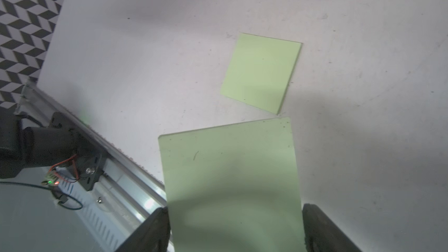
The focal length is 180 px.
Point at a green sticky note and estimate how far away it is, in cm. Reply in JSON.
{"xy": [230, 159], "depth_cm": 9.7}
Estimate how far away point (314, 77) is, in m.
0.180
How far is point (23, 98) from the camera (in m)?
0.454
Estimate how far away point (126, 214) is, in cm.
25.6
